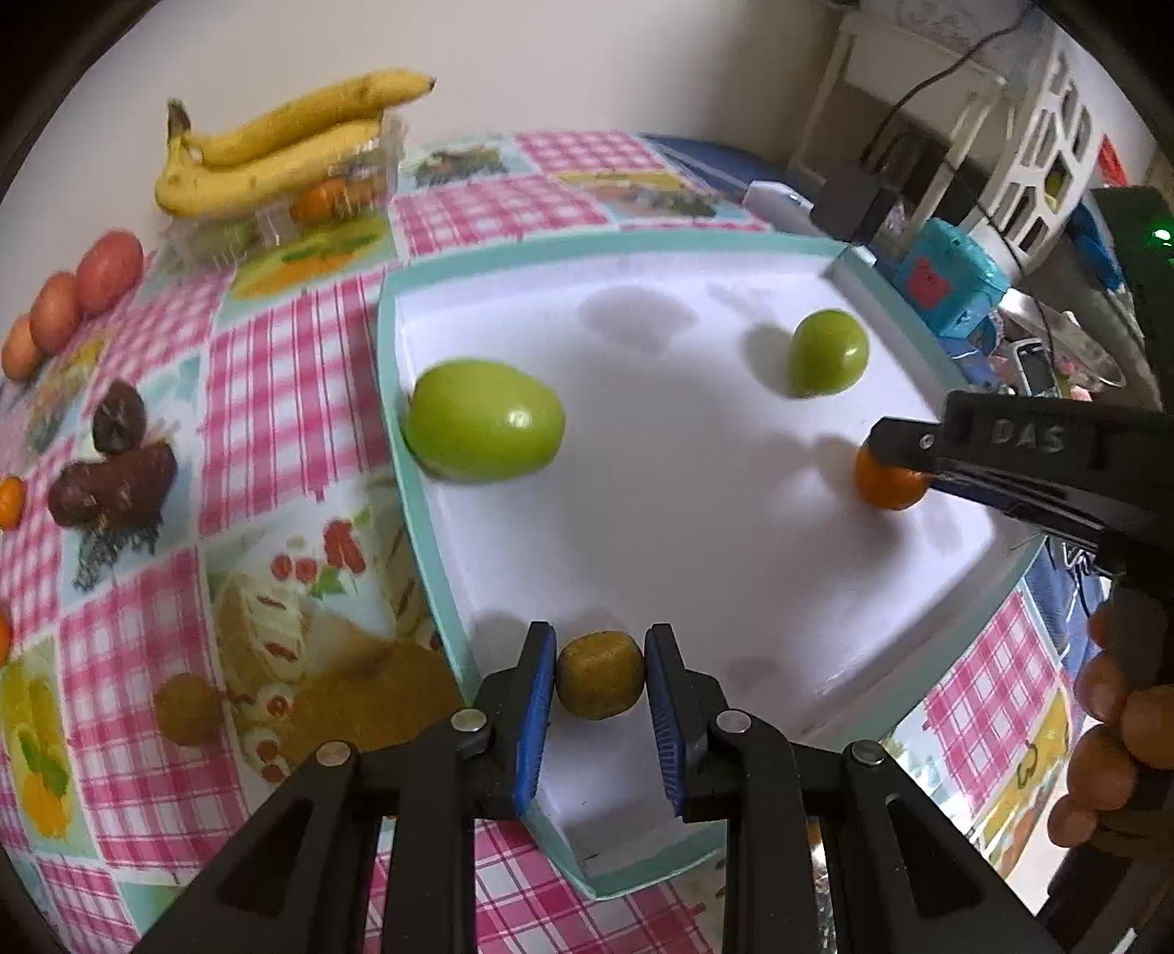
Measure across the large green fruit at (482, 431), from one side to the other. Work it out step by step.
Physical size: about 3.8 cm
Opposite edges: (469, 482), (501, 363)
Apparent size = sqrt((501 - 469)^2 + (482 - 363)^2) = 123 px
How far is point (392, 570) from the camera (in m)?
0.14
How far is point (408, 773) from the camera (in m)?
0.06
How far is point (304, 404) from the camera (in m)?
0.16
